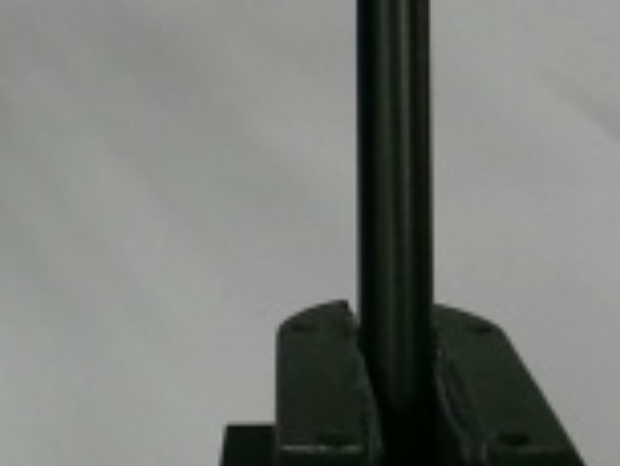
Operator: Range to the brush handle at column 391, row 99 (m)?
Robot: About 0.083 meters
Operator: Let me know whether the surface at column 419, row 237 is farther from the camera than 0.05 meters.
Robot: Yes
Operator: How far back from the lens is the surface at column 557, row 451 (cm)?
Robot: About 6.8 centimeters
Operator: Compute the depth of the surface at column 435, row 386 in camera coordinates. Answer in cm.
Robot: About 8.0 centimeters
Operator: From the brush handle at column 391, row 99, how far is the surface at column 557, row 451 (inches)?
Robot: About 1.4 inches
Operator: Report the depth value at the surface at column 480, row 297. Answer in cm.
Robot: About 24.4 centimeters
